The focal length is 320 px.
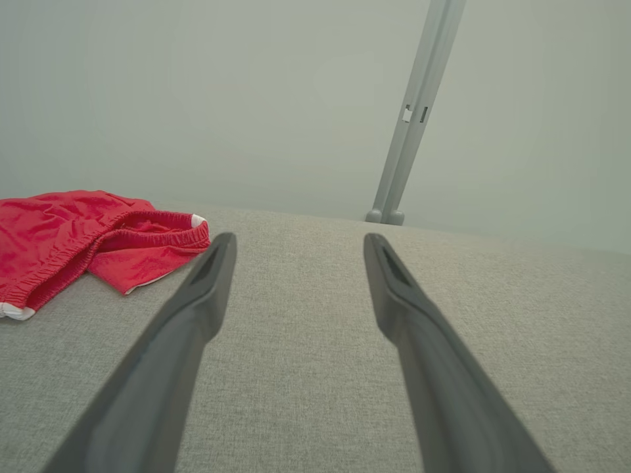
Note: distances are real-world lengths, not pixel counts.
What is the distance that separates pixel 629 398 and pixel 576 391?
49 mm

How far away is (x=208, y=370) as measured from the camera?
0.217m

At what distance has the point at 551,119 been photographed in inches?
29.19

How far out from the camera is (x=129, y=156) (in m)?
0.653

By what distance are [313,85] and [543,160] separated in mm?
590

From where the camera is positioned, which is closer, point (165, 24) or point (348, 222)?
point (348, 222)

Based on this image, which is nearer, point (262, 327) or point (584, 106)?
point (262, 327)

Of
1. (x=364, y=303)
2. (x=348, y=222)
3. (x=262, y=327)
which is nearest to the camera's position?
(x=262, y=327)

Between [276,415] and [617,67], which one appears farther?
[617,67]

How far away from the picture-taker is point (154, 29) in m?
0.539

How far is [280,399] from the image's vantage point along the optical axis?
0.212 metres

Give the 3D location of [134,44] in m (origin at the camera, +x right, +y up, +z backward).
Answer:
(-0.332, 0.355, -0.545)

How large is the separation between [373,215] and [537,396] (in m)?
0.574

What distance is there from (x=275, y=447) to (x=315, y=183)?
2.007 feet

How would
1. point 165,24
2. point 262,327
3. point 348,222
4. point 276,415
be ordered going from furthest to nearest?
point 165,24 → point 348,222 → point 262,327 → point 276,415

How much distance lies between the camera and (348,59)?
0.618m

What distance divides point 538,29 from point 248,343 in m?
0.806

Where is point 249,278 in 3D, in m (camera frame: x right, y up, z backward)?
(-0.062, -0.040, -0.303)

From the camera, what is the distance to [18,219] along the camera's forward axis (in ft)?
0.906

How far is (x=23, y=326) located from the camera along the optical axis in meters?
0.214

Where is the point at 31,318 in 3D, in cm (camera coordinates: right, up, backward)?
(-21.4, -6.2, -22.2)

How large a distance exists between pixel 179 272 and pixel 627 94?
39.77 inches

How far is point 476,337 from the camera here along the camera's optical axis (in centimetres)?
29.0
